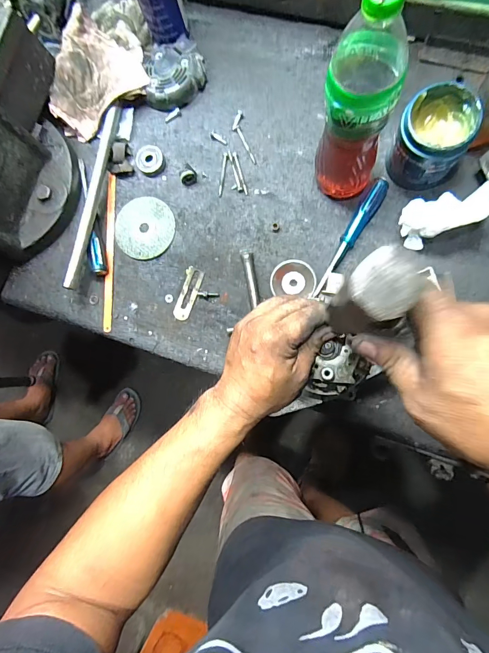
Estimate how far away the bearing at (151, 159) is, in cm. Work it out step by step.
Opposite edges: (150, 145), (150, 177)
Physical span across the view ≈ 5.2 cm
Span in pixels = 177 - 145 = 32 px
Focal length ≈ 350 px
Distance from the camera = focal length × physical span / span in pixels = 350 × 5.2 / 32 = 56.9 cm
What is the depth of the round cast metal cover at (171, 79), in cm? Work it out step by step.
Opposite edges: (180, 38), (180, 108)
Physical span across the view ≈ 11.5 cm
Span in pixels = 108 - 38 = 70 px
Distance from the camera = focal length × physical span / span in pixels = 350 × 11.5 / 70 = 57.5 cm
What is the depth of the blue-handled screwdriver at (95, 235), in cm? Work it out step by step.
Opposite edges: (80, 159), (100, 277)
Physical span across the view ≈ 19.1 cm
Span in pixels = √((100 - 80)² + (277 - 159)²) = 120 px
Distance from the camera = focal length × physical span / span in pixels = 350 × 19.1 / 120 = 55.7 cm
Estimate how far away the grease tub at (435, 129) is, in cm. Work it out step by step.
Opposite edges: (462, 80), (397, 185)
Physical span across the view ≈ 16.5 cm
Span in pixels = √((462 - 397)² + (185 - 80)²) = 123 px
Distance from the camera = focal length × physical span / span in pixels = 350 × 16.5 / 123 = 47.0 cm
